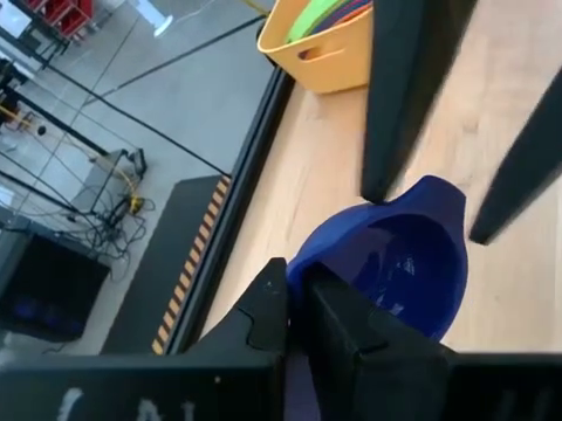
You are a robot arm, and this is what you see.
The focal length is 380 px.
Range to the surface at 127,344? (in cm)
~174.4 cm
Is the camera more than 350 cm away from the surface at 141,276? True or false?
false
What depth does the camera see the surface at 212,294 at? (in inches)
~13.8 in
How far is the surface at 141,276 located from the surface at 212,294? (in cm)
~176.8 cm
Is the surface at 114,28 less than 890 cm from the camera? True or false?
true
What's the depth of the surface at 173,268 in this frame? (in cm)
~182.4 cm
